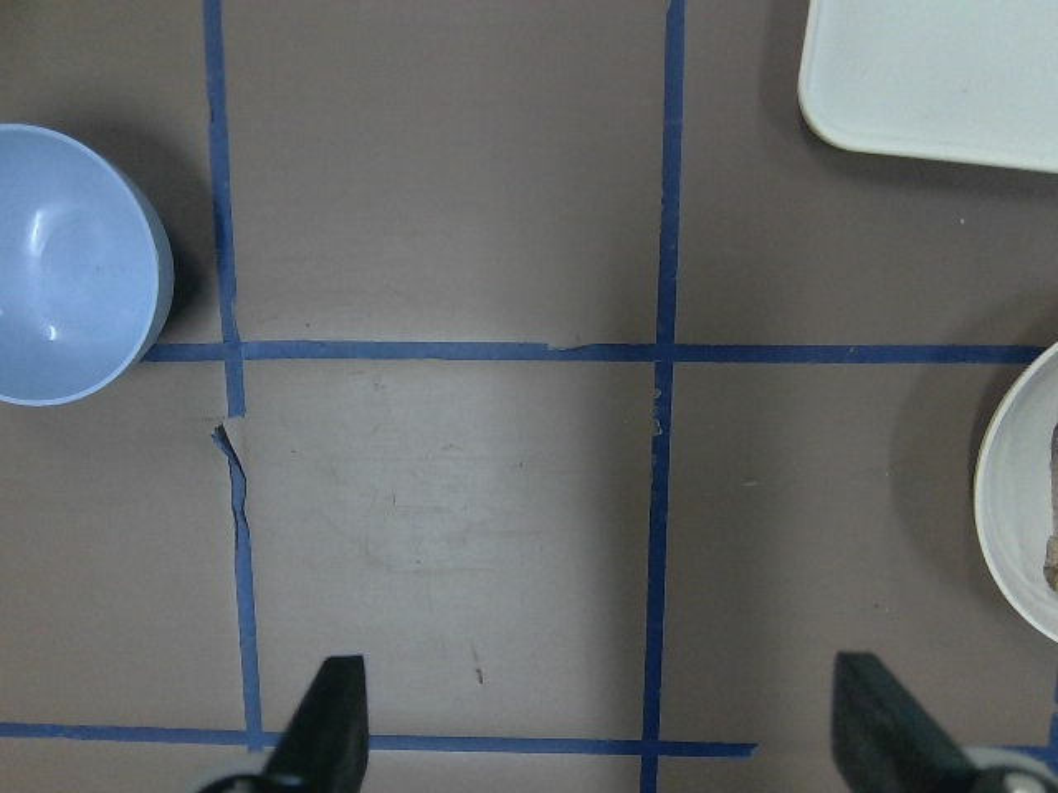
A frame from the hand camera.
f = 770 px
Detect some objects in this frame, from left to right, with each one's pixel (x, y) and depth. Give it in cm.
white bowl: [86, 273]; 41.9 cm
white plastic tray: [974, 81]; 39.1 cm
white bowl: [1014, 506]; 42.1 cm

